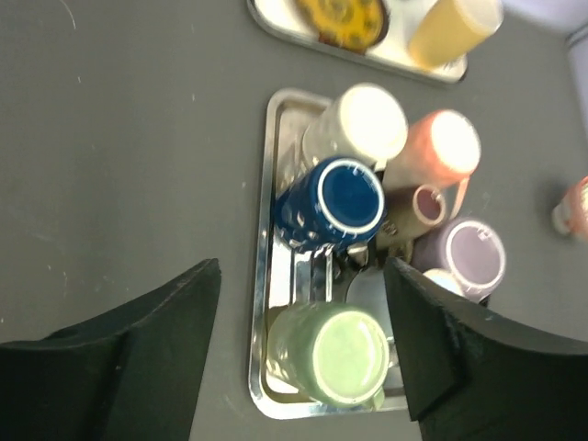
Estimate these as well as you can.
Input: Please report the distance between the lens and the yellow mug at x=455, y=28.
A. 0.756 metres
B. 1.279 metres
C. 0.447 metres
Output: C. 0.447 metres
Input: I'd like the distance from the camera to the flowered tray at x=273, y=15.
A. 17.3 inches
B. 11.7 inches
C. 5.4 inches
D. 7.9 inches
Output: A. 17.3 inches
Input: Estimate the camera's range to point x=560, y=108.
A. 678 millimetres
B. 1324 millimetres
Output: A. 678 millimetres
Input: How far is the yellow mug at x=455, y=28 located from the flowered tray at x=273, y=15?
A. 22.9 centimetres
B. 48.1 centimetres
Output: A. 22.9 centimetres
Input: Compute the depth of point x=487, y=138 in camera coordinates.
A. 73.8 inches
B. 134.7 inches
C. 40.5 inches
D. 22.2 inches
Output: D. 22.2 inches
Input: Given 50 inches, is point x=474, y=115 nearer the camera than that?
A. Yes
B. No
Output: A. Yes
